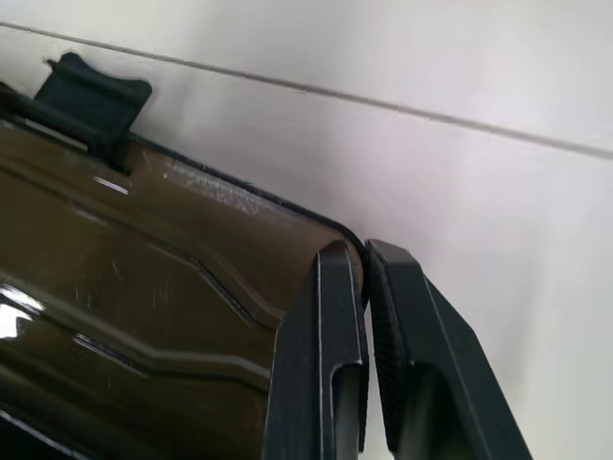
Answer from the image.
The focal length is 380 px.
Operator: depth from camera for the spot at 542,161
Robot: 11.9 centimeters
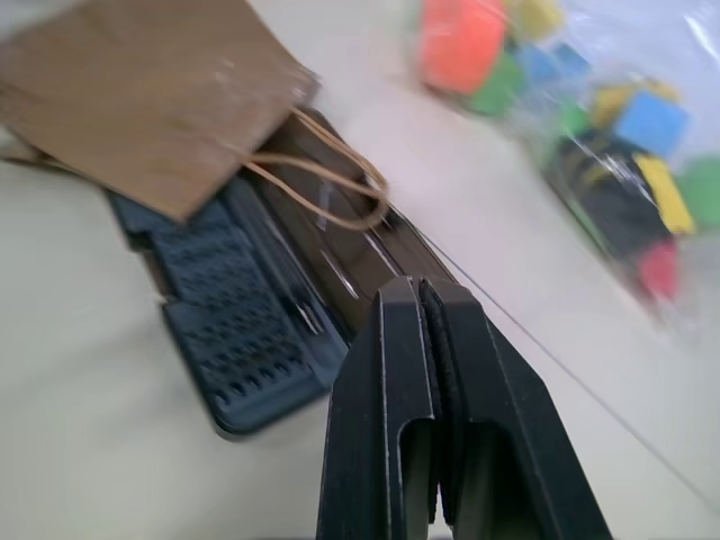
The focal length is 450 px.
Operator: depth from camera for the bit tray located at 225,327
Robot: 21.7 centimeters
